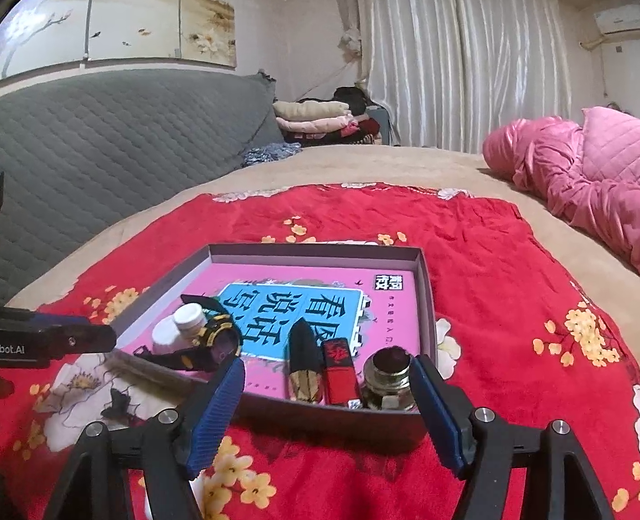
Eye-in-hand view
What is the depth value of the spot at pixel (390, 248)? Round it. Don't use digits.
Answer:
thirty-three centimetres
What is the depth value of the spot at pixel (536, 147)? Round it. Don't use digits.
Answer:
sixty centimetres
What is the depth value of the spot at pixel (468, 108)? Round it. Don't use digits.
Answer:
two hundred nine centimetres
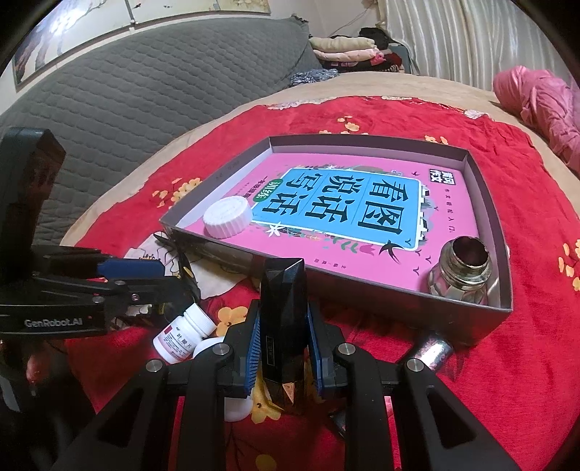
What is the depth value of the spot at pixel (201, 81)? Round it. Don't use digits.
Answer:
sixty-nine centimetres
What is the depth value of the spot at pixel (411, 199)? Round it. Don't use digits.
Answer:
nineteen centimetres
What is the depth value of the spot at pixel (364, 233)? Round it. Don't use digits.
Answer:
seventeen centimetres
